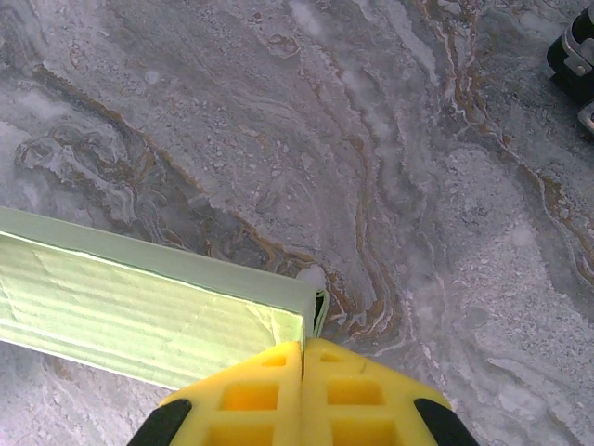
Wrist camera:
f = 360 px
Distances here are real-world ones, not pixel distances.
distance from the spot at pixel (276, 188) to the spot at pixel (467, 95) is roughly 14 centimeters
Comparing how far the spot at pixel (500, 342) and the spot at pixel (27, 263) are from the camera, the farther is the spot at pixel (500, 342).
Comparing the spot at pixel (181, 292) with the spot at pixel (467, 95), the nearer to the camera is the spot at pixel (181, 292).
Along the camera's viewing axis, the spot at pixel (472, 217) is 22 centimeters out.
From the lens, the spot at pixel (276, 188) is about 23 centimeters away.
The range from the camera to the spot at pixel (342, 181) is 23 centimeters.
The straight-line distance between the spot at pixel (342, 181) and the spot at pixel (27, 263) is 17 centimeters.
